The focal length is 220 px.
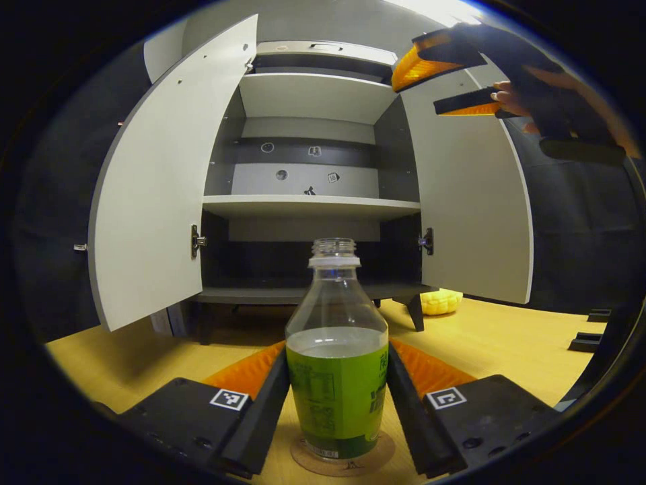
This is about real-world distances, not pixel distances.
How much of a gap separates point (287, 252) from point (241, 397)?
1.947 feet

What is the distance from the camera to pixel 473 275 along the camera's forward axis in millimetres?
299

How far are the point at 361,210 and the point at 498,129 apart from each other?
1.167ft

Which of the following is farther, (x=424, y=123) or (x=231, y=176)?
(x=231, y=176)

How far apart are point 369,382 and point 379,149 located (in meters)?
0.78

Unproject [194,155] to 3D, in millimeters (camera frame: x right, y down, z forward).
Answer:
(-227, -171, 299)

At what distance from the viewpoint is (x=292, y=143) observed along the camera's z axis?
0.68 meters

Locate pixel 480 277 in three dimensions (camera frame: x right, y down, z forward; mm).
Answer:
(259, 64, 281)

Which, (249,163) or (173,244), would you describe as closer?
(173,244)

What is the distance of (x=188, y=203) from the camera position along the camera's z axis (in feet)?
1.01

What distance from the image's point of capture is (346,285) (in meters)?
0.12

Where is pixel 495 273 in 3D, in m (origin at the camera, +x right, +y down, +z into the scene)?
(0.266, 0.053, 0.252)

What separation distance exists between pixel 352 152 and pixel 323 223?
0.32m

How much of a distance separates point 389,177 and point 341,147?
223 millimetres

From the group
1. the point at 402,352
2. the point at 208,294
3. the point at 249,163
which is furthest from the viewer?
the point at 249,163

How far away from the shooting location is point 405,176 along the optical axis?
0.53 meters

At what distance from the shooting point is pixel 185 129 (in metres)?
0.24

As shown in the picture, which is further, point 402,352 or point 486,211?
point 486,211

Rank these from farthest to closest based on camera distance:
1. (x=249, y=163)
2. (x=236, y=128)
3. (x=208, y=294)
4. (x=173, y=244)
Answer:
(x=249, y=163) > (x=236, y=128) > (x=208, y=294) > (x=173, y=244)

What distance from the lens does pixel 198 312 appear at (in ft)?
1.32

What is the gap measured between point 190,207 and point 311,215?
1.032ft

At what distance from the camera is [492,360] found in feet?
0.83

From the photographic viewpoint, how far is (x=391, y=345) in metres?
0.12
